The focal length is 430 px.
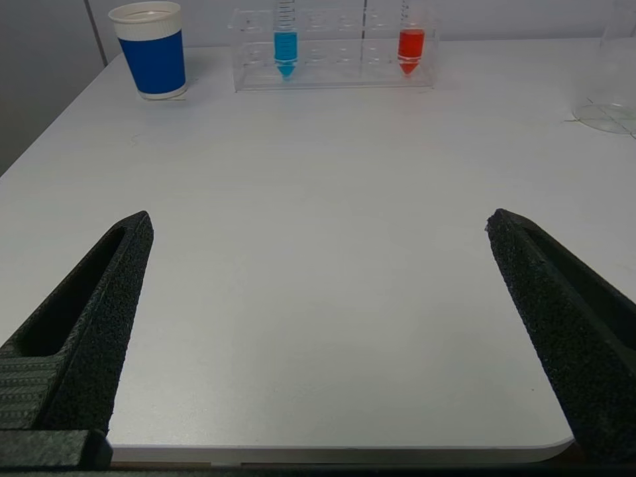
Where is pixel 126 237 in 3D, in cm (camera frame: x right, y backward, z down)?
(-4.7, -10.1, 0.0)

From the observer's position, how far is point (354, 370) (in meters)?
0.241

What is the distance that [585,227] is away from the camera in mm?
332

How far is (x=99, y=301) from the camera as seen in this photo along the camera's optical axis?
82 millimetres

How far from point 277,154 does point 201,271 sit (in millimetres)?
160

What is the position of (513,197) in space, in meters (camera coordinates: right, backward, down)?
(0.159, -0.359, -0.034)

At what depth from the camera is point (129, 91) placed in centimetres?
53.1

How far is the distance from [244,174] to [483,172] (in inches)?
8.36

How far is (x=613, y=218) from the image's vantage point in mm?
339

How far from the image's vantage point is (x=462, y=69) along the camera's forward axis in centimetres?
57.0

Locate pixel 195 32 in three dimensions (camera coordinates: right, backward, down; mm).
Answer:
(-189, -640, -317)

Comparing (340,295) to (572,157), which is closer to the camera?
(340,295)

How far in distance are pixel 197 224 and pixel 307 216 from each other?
0.088 meters

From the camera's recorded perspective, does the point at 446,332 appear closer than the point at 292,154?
Yes

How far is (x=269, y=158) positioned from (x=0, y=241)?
23.3cm

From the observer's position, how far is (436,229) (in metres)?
0.329

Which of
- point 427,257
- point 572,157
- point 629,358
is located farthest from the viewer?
point 572,157

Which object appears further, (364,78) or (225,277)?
(364,78)

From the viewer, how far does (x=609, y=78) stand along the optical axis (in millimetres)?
435

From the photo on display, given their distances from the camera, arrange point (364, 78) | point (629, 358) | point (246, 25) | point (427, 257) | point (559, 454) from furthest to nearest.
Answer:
point (246, 25), point (364, 78), point (427, 257), point (559, 454), point (629, 358)

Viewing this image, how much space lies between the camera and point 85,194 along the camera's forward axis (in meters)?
0.362

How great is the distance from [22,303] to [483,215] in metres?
0.339

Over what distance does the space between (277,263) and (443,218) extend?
0.445ft
